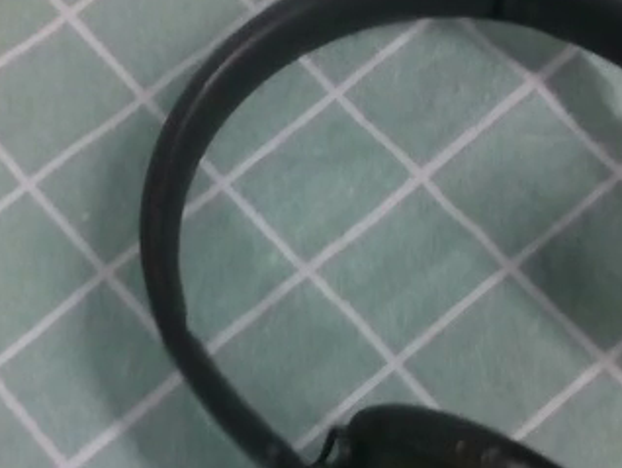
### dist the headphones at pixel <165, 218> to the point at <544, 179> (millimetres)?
115

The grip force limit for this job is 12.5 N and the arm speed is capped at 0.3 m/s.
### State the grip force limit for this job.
The grip force limit is 12.5 N.

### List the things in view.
black headphones, checked green cloth

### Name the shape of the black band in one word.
Curved

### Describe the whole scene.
A black, curved object that looks like a pair of headphones lies on a muted green cloth with a grid of pale lines. Only part of it is in view, with its band arching across the top and left and a dark rounded part at the bottom. Soft shadows fall on the cloth around it.

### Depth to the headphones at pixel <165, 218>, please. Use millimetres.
339

